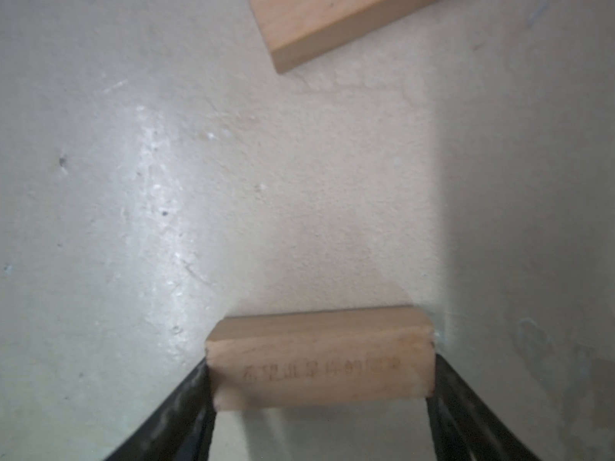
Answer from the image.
Estimate how far point (535, 175) lies from point (188, 22) in the physical scene. Round it.
roughly 13 centimeters

Quick one: depth of point (309, 177)? Round it.
roughly 9 centimeters

Between point (180, 416) and point (188, 98), how much farther out is the latter? Round it.
roughly 2 centimeters

depth of the pale wood bar at (319, 360)
Round it.
roughly 9 centimeters

Not the pixel distance, the real one: how far is point (180, 416) from the pale wood bar at (319, 360)? Round it.
roughly 4 centimeters

